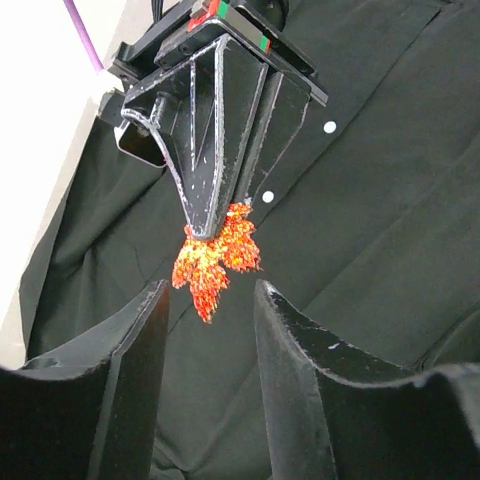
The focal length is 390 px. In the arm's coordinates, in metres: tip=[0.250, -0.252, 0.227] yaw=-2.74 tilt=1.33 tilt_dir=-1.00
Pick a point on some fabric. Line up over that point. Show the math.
Fabric: pixel (387, 235)
Spot straight below the gripper: (209, 290)
Offset right in the picture ~ 0.038 m
Offset up in the picture ~ 0.081 m
Picture right, in the arm's axes = (cos(yaw), sin(yaw)) = (cos(-2.74), sin(-2.74)) = (-0.920, -0.391)
Picture up, in the arm's axes = (-sin(yaw), cos(yaw)) = (0.391, -0.920)
Move = offset right * picture right + offset up * picture up = 0.038 * (-0.920, -0.391) + 0.081 * (0.391, -0.920) = (-0.003, -0.089) m
Target = tip + move = (0.250, -0.252) + (-0.003, -0.089) = (0.247, -0.341) m
Distance to move = sqrt((-0.003)**2 + (-0.089)**2) = 0.089 m
Lined up to begin with (within 0.02 m)? 0.089 >= 0.02, so no
